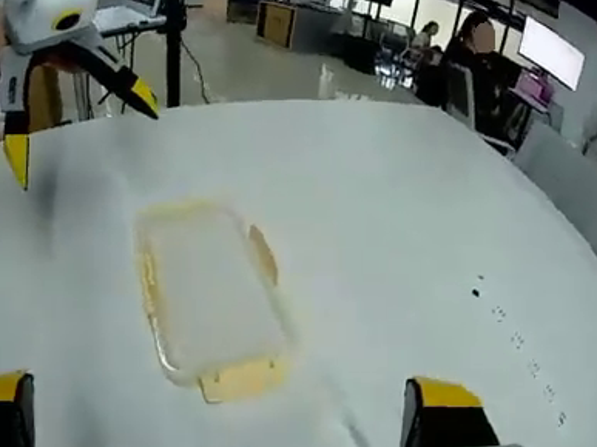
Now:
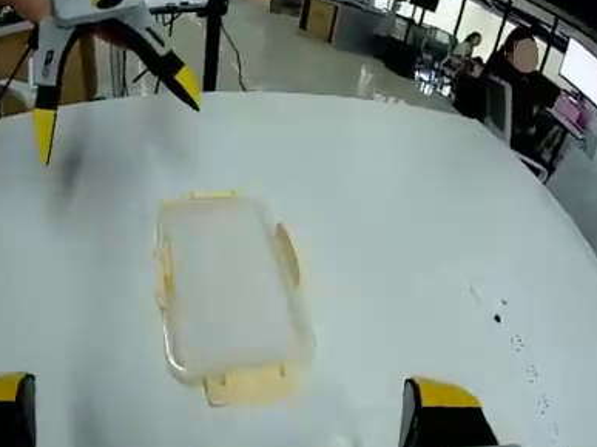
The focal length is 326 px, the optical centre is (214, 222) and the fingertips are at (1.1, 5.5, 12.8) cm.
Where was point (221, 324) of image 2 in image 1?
[208, 325]
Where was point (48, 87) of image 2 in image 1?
[16, 112]
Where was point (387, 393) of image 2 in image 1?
[378, 374]
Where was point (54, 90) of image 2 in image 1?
[23, 114]
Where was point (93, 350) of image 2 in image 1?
[87, 358]
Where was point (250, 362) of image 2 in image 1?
[241, 359]
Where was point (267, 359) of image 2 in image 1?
[256, 354]
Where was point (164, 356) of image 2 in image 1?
[157, 360]
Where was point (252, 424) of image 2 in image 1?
[249, 417]
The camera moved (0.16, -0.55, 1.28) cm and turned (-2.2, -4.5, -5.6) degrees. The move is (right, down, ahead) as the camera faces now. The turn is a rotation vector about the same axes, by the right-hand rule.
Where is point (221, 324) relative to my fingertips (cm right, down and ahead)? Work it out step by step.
Same point in image 1: (208, 325)
Lens distortion: small
With the camera's turn undone = (208, 325) rotated by (2.2, 4.5, 5.6) degrees = (224, 312)
Parallax in y = 312 − 324 = -12 px
Pixels from centre = 312 − 222 = 90 px
Depth = (focal length × move down − pixels from centre × move ahead) ÷ parallax = (326 × (-0.55) − 90 × 1.28) ÷ (-12) = (-179.3 − 115.2) ÷ (-12) = -294.5 ÷ (-12) = 24.5 cm
Right of the camera ≈ 0.5 cm
Down from the camera ≈ 8.0 cm
Offset = (right, down, depth) − fingertips = (0.5, 8.0, 24.5) − (1.1, 5.5, 12.8) = (-0.6, 2.5, 11.7) cm
Between the fingers? no
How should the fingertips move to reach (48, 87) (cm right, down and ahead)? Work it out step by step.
Same point in image 1: (16, 112)
Lens distortion: too large to triangulate
Depth ≈ 24.0 cm
Right of the camera ≈ -14.5 cm
Down from the camera ≈ -11.9 cm
Offset = (right, down, depth) − fingertips = (-14.5, -11.9, 24.0) − (1.1, 5.5, 12.8) = (-15.6, -17.4, 11.2) cm
Between the fingers? no
